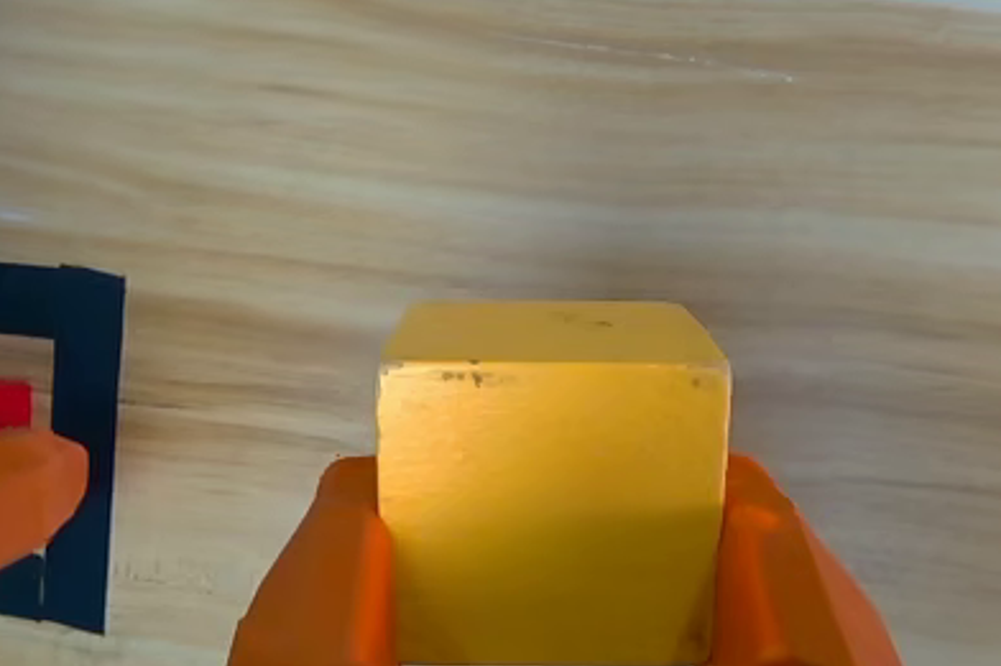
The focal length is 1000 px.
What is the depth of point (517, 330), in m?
0.137
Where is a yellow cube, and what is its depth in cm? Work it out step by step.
Pixel: (550, 429)
Edge pixels: (379, 483), (723, 483)
Apparent span = 723 - 379 = 344 px
Actual span ≈ 4.3 cm
Depth = focal length · actual span / apparent span = 1000 · 4.3 / 344 = 12.5 cm
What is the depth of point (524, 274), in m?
0.254
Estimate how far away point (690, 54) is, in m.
0.241
